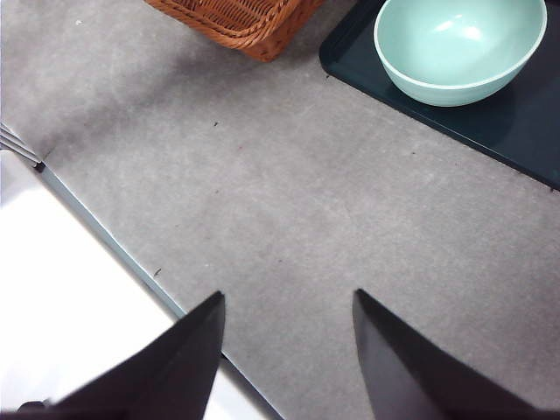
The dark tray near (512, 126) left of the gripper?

No

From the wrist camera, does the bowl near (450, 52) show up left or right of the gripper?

right

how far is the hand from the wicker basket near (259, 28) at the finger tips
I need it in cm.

29.6

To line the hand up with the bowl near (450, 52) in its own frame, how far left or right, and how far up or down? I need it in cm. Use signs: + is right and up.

(14.4, 7.4)

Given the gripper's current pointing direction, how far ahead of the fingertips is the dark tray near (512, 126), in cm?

21.2

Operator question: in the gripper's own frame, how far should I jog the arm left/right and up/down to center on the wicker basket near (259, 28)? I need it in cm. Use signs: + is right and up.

(-2.5, 9.4)

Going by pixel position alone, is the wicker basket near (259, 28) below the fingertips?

No

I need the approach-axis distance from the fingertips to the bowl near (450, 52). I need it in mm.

274

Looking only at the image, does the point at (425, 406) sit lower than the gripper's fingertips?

Yes

